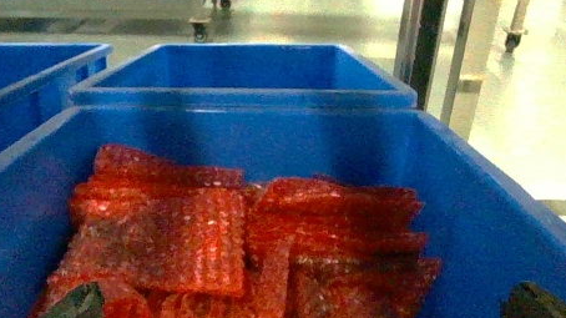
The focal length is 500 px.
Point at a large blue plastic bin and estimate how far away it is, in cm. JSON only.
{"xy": [277, 75], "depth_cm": 92.9}
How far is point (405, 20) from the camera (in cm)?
75.2
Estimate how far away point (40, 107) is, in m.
0.655
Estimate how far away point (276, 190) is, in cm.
41.7
